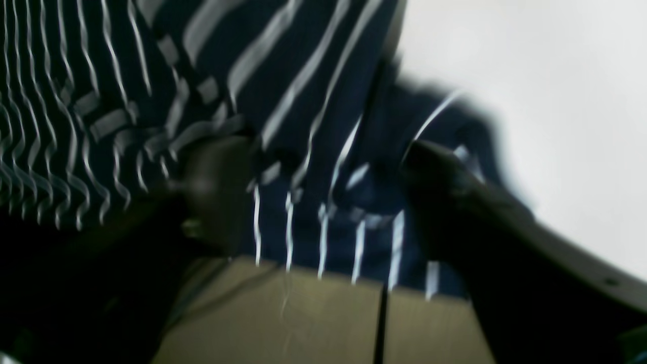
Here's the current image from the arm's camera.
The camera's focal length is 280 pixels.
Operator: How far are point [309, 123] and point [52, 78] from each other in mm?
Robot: approx. 247 millimeters
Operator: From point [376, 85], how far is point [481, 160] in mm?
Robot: approx. 73 millimeters
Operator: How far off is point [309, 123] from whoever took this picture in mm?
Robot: approx. 150 millimeters
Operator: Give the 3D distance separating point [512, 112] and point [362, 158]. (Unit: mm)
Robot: approx. 95 millimeters
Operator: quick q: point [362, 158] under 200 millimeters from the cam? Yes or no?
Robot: yes
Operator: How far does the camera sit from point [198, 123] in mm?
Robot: approx. 208 millimeters
